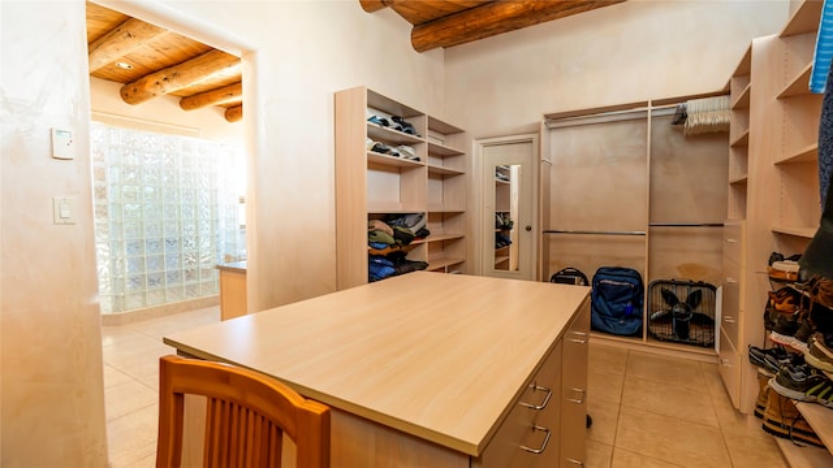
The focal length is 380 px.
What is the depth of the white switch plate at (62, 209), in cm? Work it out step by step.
Edge pixels: (64, 196), (64, 224)
Actual span ≈ 11.5 cm
Span in the image = 224 − 196 = 28 px
Depth = focal length × actual span / span in the image = 380 × 11.5 / 28 = 156.1 cm
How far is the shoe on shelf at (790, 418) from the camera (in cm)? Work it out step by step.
Edge pixels: (755, 405), (825, 446)
Actual span ≈ 37.4 cm
Span in the image = √((825 − 755)² + (446 − 405)²) = 81 px
Depth = focal length × actual span / span in the image = 380 × 37.4 / 81 = 175.5 cm
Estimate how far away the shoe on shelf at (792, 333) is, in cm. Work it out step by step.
Edge pixels: (767, 331), (814, 331)
Actual span ≈ 20.5 cm
Span in the image = 814 − 767 = 47 px
Depth = focal length × actual span / span in the image = 380 × 20.5 / 47 = 165.7 cm
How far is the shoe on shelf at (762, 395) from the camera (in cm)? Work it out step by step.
Edge pixels: (764, 373), (759, 419)
Actual span ≈ 24.1 cm
Span in the image = √((764 − 759)² + (419 − 373)²) = 46 px
Depth = focal length × actual span / span in the image = 380 × 24.1 / 46 = 199.1 cm
